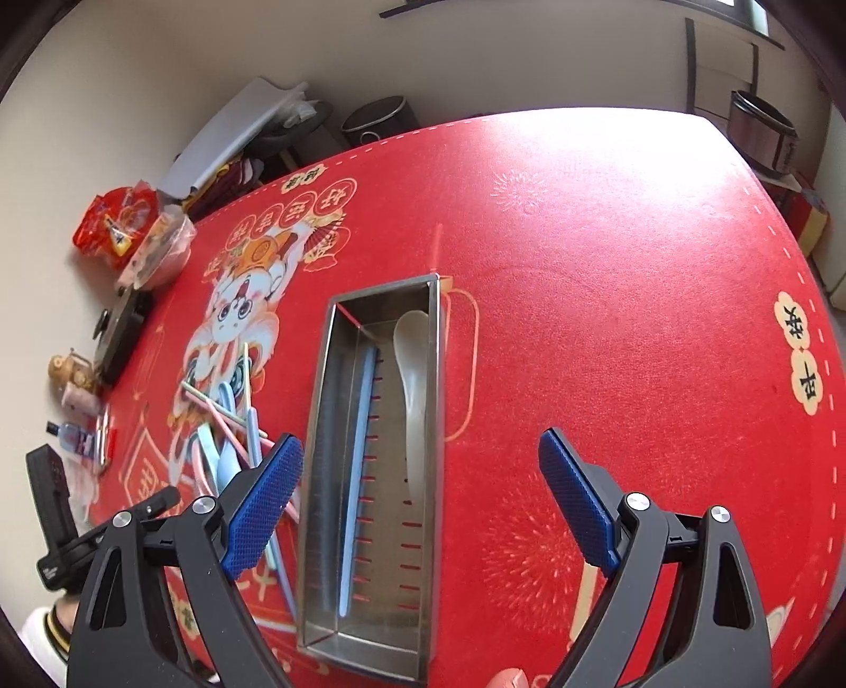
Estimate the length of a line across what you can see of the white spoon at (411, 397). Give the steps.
True size ≈ 14.0 cm
Edge pixels: (411, 310), (411, 500)
Apparent size = 500 − 310 = 190 px
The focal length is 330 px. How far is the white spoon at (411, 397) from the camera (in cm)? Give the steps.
Depth = focal length × true size / apparent size = 330 × 14.0 / 190 = 24.3 cm
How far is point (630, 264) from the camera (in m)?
0.224
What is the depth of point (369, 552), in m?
0.205
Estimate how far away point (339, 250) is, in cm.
36.0
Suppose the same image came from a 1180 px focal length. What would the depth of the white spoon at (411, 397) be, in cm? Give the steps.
Depth = focal length × true size / apparent size = 1180 × 14.0 / 190 = 86.9 cm
